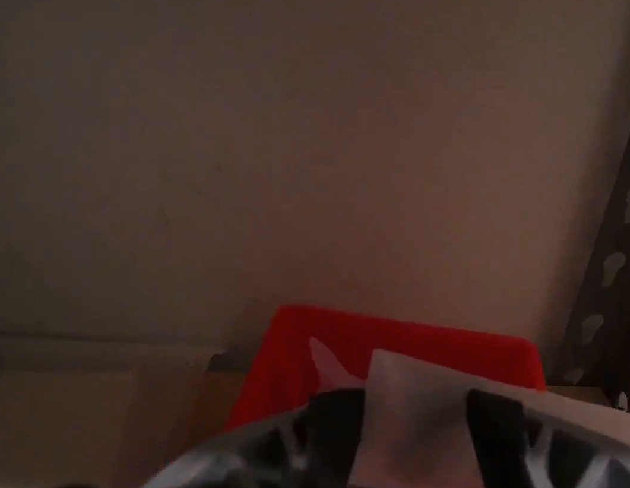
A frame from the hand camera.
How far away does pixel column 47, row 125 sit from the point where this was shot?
Around 11 in
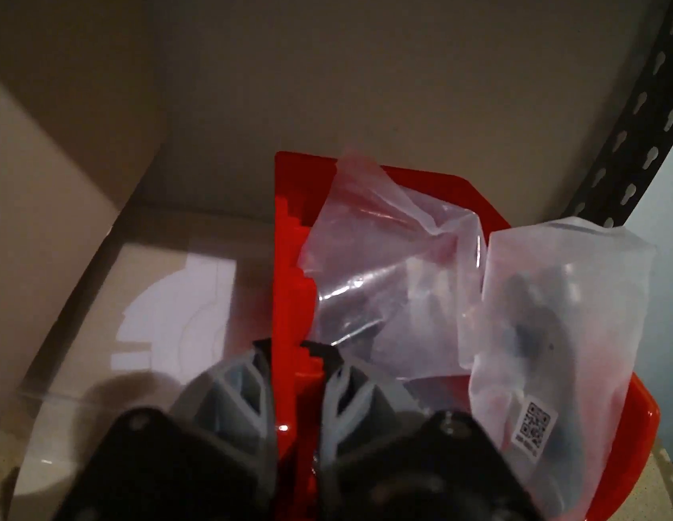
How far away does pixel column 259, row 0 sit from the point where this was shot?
Around 10 in
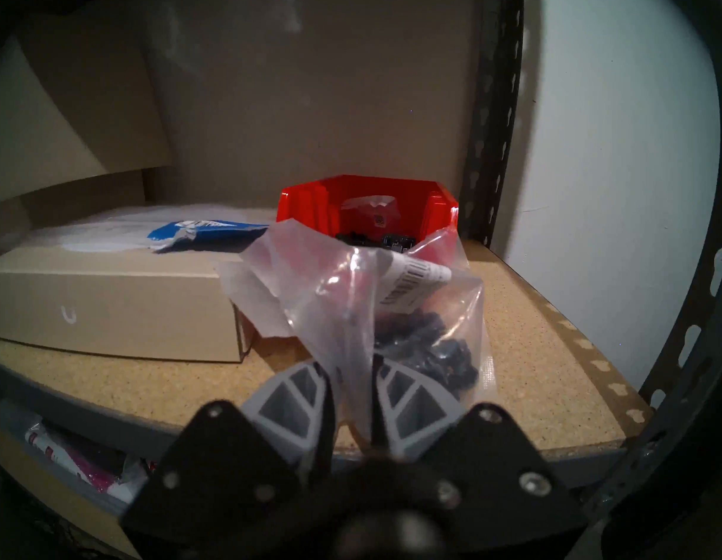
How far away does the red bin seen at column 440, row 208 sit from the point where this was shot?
Around 7 in
